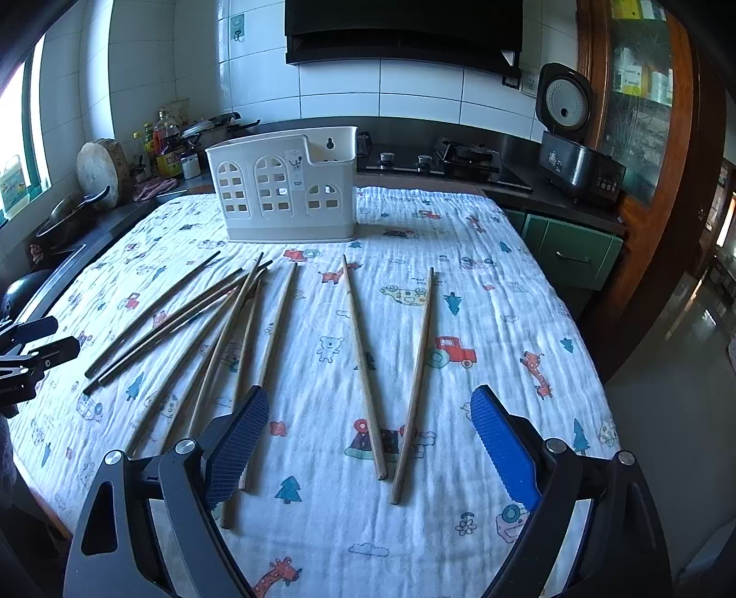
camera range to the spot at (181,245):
377 mm
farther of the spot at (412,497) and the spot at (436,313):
The spot at (436,313)
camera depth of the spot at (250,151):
273 mm
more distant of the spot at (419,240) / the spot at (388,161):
The spot at (388,161)
